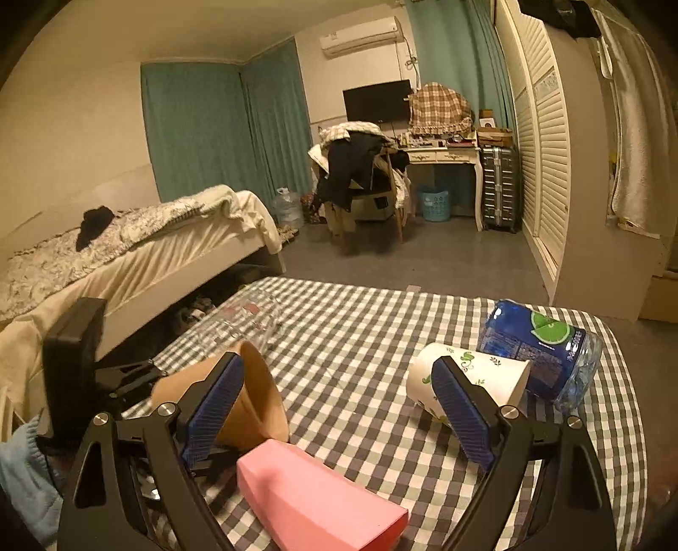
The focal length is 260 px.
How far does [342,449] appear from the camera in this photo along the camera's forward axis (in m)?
0.176

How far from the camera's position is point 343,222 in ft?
6.590

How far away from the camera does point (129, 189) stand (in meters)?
1.861

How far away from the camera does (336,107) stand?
8.184ft

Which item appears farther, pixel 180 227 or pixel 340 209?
pixel 340 209

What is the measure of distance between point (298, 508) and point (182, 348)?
0.985 feet

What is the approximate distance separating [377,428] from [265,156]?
3.826m

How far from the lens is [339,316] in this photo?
34.2cm

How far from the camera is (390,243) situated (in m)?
2.008

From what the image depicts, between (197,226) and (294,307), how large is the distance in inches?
43.23

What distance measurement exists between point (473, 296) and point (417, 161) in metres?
1.347

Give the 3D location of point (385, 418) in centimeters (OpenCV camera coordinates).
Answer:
(3.9, 11.2, 19.7)

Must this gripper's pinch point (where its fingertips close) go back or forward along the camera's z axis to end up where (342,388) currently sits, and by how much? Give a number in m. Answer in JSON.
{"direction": "forward", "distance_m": 0.105}

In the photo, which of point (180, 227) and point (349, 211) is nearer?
point (180, 227)

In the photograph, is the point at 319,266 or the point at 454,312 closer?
the point at 454,312

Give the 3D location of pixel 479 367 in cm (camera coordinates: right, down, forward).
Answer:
(9.4, 5.5, 15.2)

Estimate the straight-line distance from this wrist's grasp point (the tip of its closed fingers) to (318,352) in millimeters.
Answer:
162

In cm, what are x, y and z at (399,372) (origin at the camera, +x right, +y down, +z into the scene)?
(5.9, 8.6, 24.1)

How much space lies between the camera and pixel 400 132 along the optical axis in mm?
2267

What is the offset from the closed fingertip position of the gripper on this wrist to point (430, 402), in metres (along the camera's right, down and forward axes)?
(0.065, 0.048, 0.038)

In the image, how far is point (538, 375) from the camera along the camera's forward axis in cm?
15.0

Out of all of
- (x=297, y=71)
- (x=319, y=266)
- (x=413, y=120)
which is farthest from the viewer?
(x=297, y=71)

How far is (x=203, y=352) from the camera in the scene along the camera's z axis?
0.306 meters

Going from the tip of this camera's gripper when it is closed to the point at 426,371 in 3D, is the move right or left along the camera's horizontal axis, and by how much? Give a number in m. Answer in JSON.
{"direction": "right", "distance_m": 0.063}

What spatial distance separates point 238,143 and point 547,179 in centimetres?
346.2

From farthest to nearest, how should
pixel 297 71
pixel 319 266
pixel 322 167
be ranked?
1. pixel 297 71
2. pixel 319 266
3. pixel 322 167

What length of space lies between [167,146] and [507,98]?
11.420 feet
